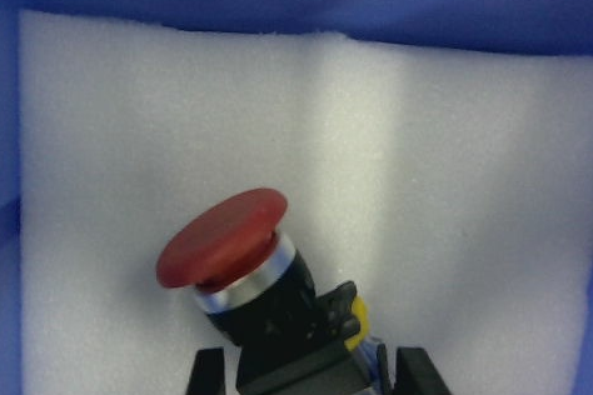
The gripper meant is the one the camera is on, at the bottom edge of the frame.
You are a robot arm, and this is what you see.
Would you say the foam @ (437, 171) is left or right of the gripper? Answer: right
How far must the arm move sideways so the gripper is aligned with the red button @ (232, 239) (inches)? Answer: left: 0.8
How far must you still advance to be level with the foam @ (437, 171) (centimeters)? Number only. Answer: 1.7
